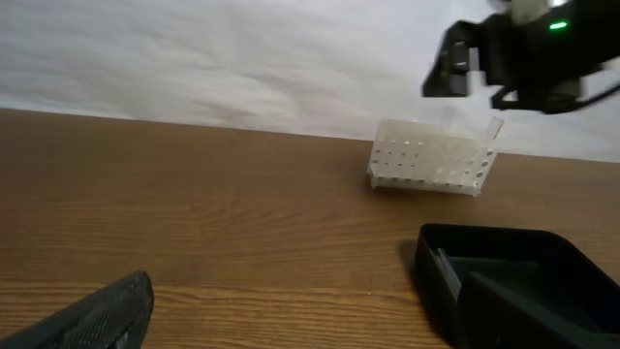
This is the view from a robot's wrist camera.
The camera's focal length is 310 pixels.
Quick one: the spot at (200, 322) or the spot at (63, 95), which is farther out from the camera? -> It's the spot at (63, 95).
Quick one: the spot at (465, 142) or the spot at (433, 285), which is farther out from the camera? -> It's the spot at (465, 142).
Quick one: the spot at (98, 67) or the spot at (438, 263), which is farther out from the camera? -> It's the spot at (98, 67).
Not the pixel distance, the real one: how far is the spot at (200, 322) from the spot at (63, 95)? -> ~55.4 cm
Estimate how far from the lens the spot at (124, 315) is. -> The spot at (124, 315) sits about 8.3 cm away.
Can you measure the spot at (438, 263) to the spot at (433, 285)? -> ~2.4 cm
